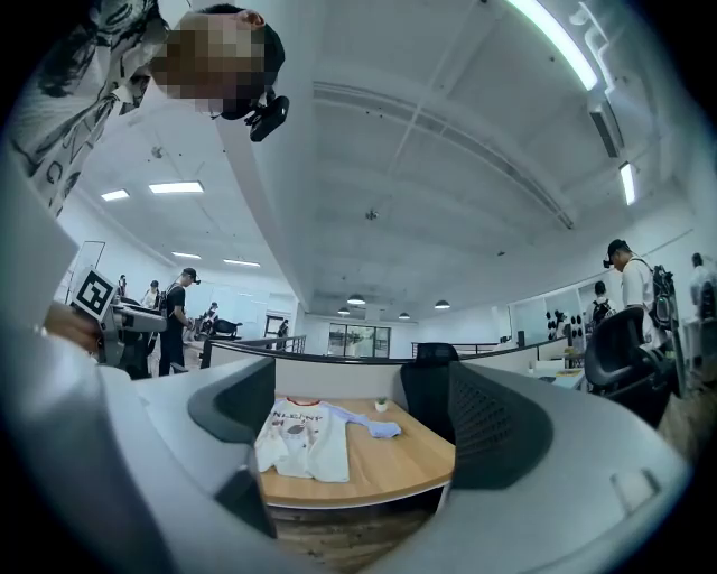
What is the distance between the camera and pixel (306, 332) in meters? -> The depth of pixel (306, 332) is 6.27 m.
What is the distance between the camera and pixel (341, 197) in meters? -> The depth of pixel (341, 197) is 2.96 m.
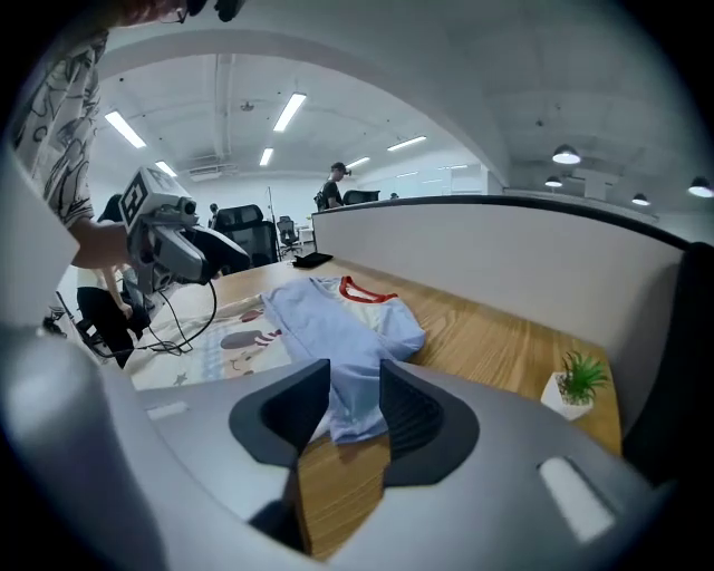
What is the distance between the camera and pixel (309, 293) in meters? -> The depth of pixel (309, 293) is 0.45 m.
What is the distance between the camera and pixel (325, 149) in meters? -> The depth of pixel (325, 149) is 4.71 m.
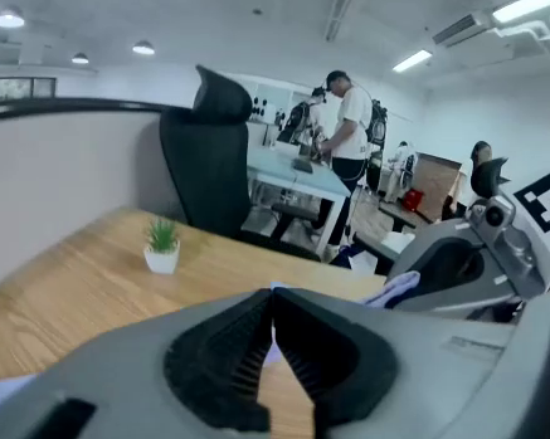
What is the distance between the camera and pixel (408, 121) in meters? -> The depth of pixel (408, 121) is 3.85 m.
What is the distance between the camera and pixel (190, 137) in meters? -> The depth of pixel (190, 137) is 0.49 m.
